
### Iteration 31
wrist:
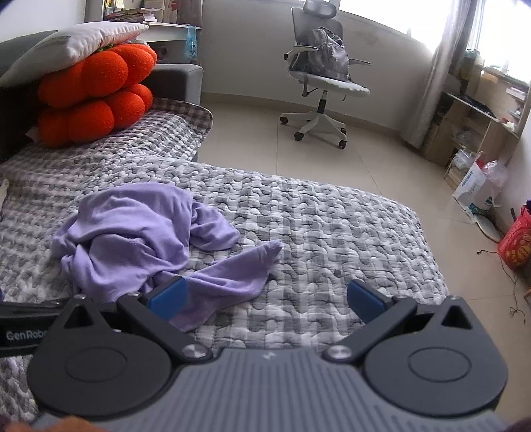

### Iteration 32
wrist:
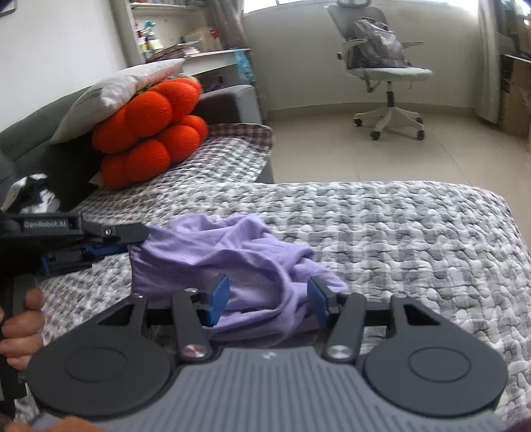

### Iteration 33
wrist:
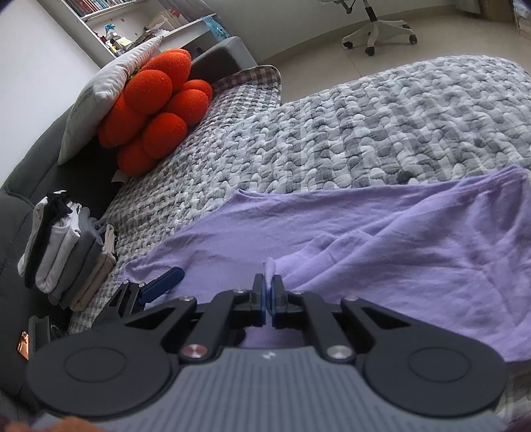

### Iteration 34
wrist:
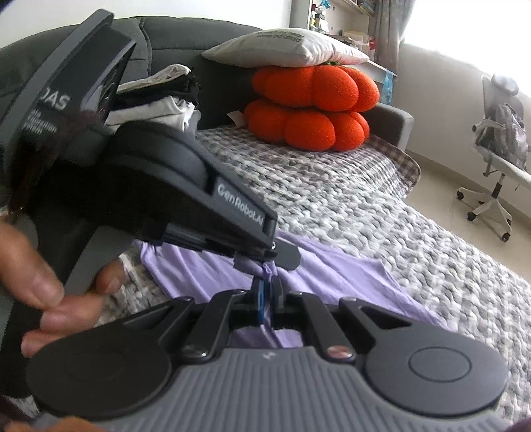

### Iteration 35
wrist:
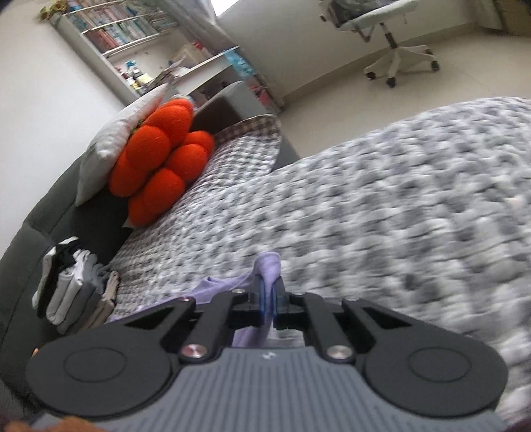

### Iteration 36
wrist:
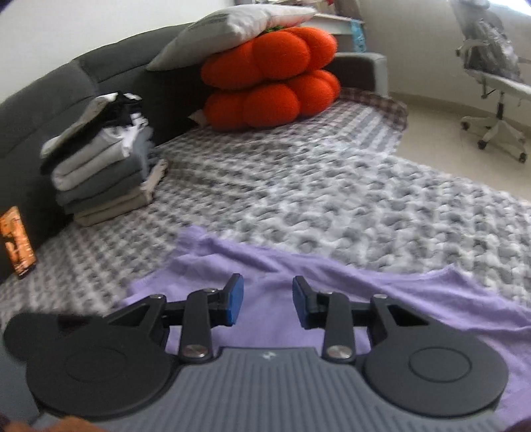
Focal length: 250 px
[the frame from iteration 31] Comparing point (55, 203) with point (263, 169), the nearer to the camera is point (55, 203).
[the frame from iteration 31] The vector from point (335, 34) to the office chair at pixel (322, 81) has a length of 54.4 cm.
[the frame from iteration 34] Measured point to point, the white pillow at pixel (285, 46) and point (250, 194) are 55.6 cm apart.
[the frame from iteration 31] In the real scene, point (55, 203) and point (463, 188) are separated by 215.1 cm, point to point.
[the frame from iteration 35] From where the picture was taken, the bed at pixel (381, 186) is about 20.8 cm away.
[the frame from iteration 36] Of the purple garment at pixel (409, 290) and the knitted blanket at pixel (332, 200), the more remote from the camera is the knitted blanket.
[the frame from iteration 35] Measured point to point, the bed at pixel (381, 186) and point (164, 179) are 58.2 cm apart.
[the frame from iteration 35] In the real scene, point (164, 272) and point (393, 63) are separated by 166.3 cm, point to point.
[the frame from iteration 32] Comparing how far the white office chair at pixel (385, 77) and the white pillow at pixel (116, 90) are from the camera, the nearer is the white pillow.
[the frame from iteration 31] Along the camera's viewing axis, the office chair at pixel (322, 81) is 138.2 cm out.
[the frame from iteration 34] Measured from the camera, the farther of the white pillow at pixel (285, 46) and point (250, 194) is the white pillow at pixel (285, 46).
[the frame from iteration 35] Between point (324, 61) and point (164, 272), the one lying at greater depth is point (324, 61).
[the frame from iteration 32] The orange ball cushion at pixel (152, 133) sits 59.9 cm from the camera.
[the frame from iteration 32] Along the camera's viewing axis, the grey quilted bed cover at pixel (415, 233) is 25.5 cm out.
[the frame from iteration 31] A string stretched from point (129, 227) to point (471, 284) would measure 136.4 cm.
